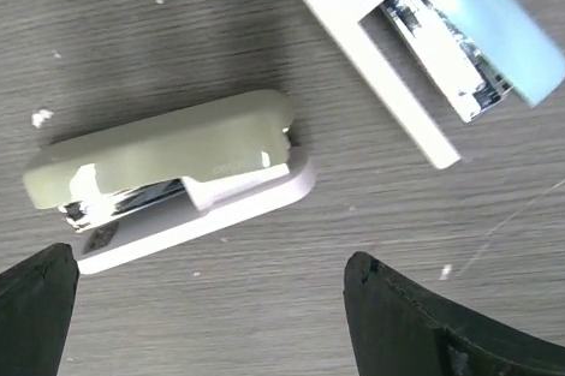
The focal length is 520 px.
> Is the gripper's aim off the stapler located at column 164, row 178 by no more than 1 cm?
No
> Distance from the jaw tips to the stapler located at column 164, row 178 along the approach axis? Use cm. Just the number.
4.4
